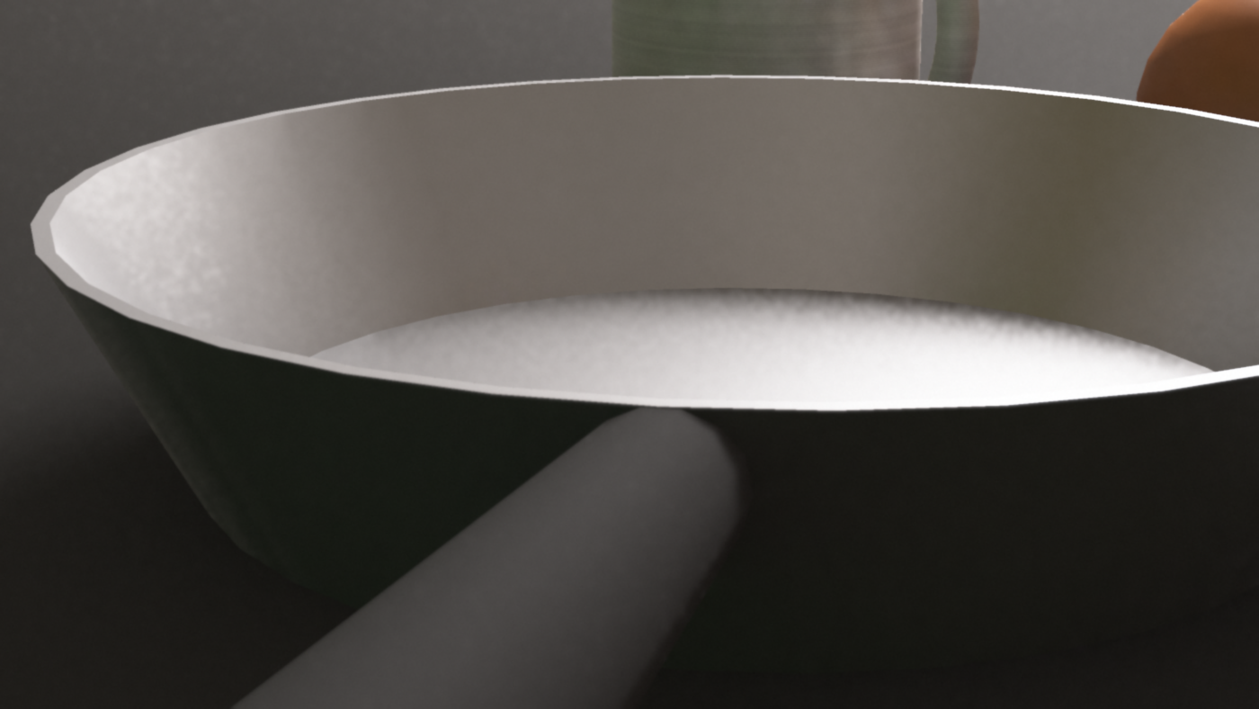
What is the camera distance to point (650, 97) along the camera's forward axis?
0.500 metres

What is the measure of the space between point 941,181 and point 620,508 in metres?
0.287

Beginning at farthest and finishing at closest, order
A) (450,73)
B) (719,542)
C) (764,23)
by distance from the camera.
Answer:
(450,73), (764,23), (719,542)

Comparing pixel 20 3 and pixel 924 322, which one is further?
pixel 20 3

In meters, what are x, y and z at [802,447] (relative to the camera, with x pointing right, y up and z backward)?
(0.021, -0.011, -0.281)

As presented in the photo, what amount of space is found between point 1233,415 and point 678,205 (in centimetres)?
21.5

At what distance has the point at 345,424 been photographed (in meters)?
0.298

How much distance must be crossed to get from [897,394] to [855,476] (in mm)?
136

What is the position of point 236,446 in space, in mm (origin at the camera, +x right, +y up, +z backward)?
(-55, -13, -321)

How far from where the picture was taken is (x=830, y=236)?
19.38 inches

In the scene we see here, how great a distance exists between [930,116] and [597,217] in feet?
0.244

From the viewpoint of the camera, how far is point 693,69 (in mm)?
567

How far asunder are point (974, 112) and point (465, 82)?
0.304 meters

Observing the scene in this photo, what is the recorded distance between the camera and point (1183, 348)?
1.450ft

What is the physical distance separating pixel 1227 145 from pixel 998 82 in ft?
1.032

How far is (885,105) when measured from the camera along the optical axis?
49.7cm

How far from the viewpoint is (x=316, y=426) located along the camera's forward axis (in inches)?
11.92

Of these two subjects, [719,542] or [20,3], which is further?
[20,3]

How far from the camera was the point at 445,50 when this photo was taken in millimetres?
827

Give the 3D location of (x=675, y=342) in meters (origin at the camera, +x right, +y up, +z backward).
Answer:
(0.009, 0.002, -0.451)

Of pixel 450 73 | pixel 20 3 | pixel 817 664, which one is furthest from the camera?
pixel 20 3

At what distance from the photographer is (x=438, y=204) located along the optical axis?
47.8 centimetres

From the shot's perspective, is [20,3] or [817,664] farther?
[20,3]
